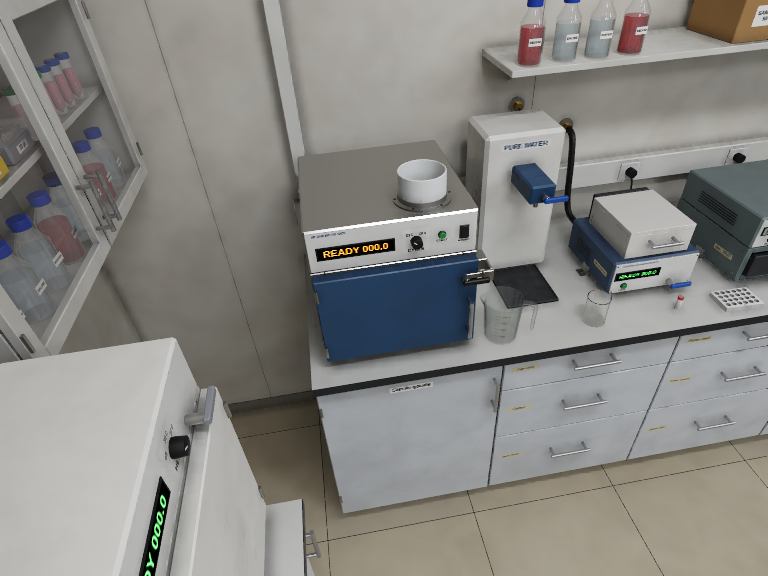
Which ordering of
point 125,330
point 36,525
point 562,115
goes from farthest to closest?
point 125,330
point 562,115
point 36,525

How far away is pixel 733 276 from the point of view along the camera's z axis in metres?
1.684

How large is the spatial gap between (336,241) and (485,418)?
2.873 feet

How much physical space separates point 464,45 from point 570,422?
1.373m

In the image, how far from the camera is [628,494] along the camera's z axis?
81.21 inches

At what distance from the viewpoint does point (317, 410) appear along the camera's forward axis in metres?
2.499

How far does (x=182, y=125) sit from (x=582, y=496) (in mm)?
2098

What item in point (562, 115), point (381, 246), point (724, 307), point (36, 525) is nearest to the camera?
point (36, 525)

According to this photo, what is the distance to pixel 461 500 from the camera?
208.7 centimetres

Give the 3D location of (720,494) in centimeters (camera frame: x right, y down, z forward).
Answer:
(138.7, 85.1, 203.9)

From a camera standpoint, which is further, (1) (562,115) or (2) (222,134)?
(1) (562,115)

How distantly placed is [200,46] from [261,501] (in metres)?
1.299

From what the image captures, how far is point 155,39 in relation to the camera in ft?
4.805

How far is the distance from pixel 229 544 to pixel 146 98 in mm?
1354

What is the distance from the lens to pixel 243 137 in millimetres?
1681

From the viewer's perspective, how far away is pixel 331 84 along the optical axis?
162.2 cm

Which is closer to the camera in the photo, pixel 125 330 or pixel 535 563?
pixel 535 563

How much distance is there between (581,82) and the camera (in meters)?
1.753

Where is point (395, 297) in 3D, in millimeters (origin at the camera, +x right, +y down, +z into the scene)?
(32, 26, 1365)

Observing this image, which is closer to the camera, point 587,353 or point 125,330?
point 587,353

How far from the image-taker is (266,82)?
158.6 centimetres

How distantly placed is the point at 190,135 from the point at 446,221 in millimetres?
949

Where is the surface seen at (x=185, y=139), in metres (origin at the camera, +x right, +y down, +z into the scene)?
(-0.664, -0.497, 1.655)
